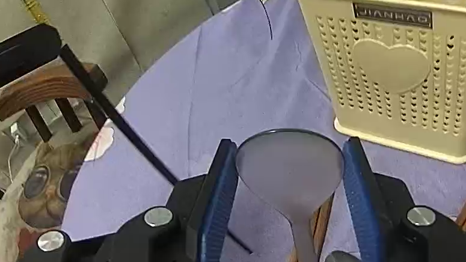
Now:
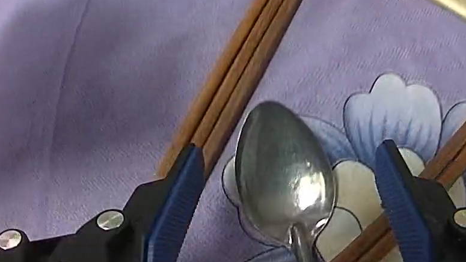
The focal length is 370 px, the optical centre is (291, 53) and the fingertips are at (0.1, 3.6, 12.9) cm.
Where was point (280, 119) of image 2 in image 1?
[342, 258]
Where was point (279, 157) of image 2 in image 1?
out of view
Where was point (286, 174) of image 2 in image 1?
out of view
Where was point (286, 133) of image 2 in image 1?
out of view
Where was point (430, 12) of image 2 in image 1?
[419, 163]
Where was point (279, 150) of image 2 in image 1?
out of view
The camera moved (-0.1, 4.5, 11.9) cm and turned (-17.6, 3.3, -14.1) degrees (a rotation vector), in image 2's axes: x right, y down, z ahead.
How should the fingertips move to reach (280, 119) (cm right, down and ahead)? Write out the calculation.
Match in image 1: (342, 258)
Lens distortion: too large to triangulate
Depth ≈ 15.2 cm
Right of the camera = (x - centre x) * depth / focal length = (280 - 291) * 15.2 / 370 = -0.5 cm
Down from the camera = (y - centre y) * depth / focal length = (119 - 53) * 15.2 / 370 = 2.7 cm
Offset = (right, down, depth) - fingertips = (-0.5, 2.7, 15.2) - (0.1, 3.6, 12.9) = (-0.6, -0.9, 2.3) cm
Between the fingers? no
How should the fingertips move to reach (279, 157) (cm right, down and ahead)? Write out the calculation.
Match in image 1: out of view, so can't triangulate
Depth ≈ 14.0 cm
Right of the camera = (x - centre x) * depth / focal length = (279 - 291) * 14.0 / 370 = -0.5 cm
Down from the camera = (y - centre y) * depth / focal length = (157 - 53) * 14.0 / 370 = 3.9 cm
Offset = (right, down, depth) - fingertips = (-0.5, 3.9, 14.0) - (0.1, 3.6, 12.9) = (-0.6, 0.3, 1.1) cm
Between the fingers? maybe
